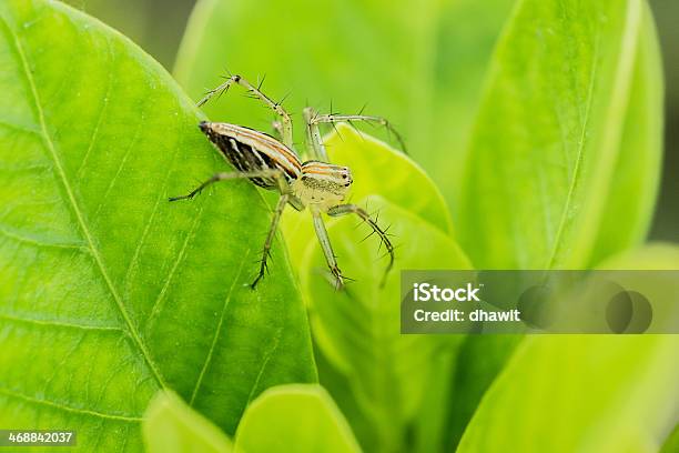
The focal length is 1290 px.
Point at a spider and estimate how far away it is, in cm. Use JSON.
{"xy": [290, 171], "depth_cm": 9.7}
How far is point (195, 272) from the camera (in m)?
0.076
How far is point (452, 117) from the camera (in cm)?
10.8
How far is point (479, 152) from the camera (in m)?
0.089
